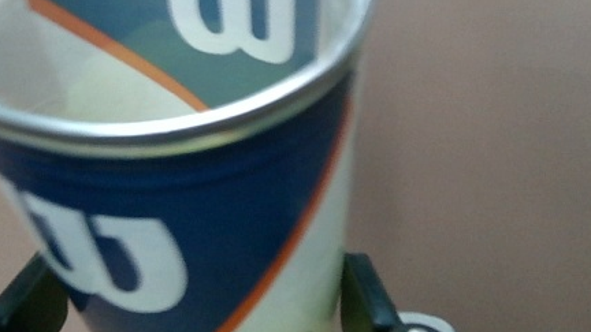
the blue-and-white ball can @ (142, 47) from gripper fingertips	0.077 m
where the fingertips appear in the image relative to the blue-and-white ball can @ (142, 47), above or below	below
